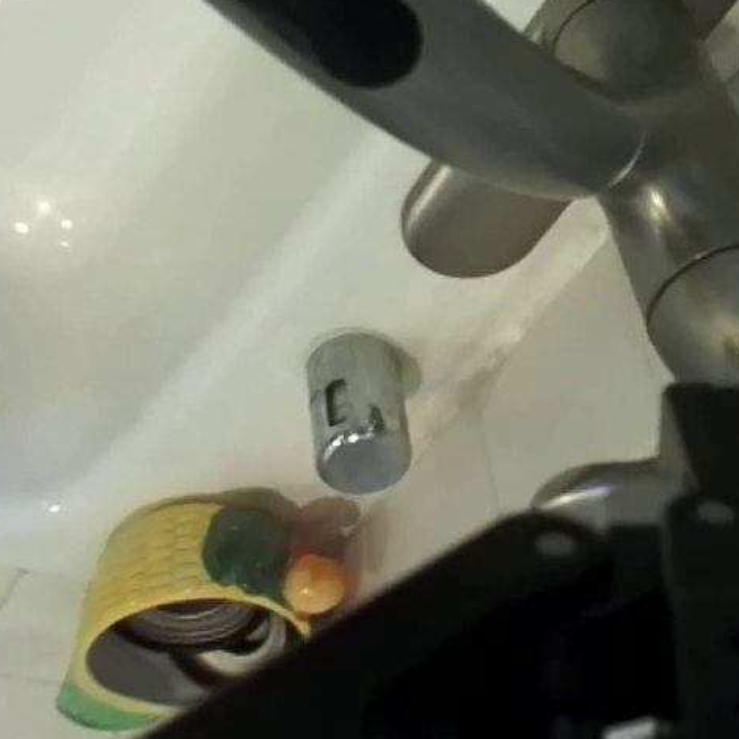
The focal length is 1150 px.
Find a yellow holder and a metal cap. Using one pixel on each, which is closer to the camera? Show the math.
Yellow holder: at (181, 614), depth ≈ 60.2 cm
Metal cap: at (360, 408), depth ≈ 50.5 cm
Compare the depths: 50.5 < 60.2
Closer: metal cap
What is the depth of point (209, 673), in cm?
62.7
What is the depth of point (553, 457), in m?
0.500
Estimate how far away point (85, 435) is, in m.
0.602
